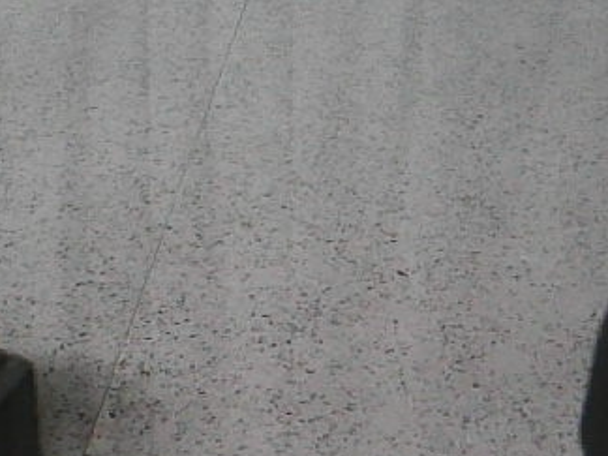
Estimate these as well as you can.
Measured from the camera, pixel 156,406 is 15 in away.
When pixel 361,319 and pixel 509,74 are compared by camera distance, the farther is pixel 509,74.
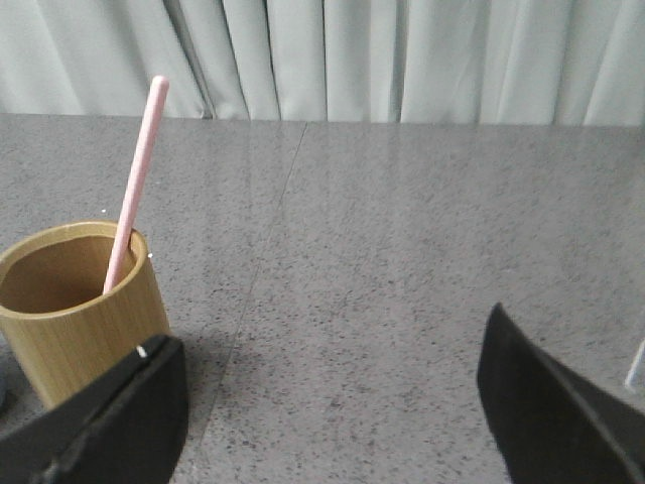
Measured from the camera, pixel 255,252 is 19 in away.
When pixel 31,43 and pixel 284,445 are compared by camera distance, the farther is pixel 31,43.
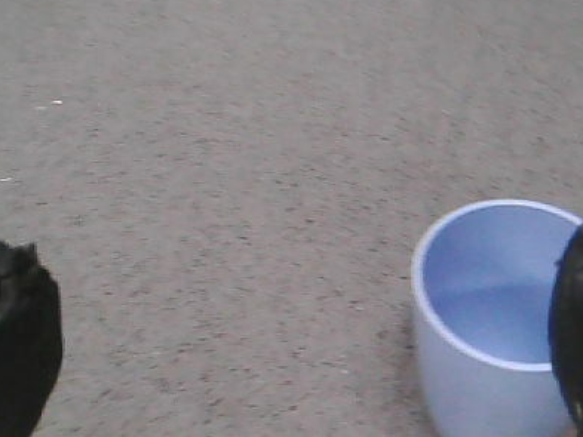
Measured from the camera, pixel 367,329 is 15 in away.
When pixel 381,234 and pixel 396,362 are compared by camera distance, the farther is pixel 381,234.
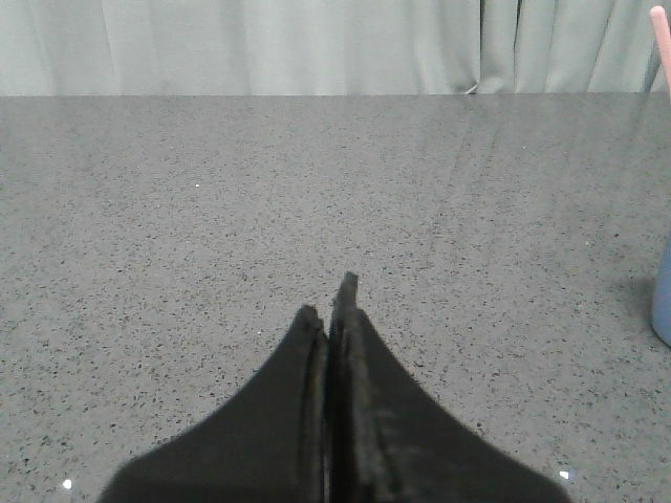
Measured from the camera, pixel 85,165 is 22 in away.
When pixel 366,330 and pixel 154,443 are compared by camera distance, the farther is pixel 154,443.
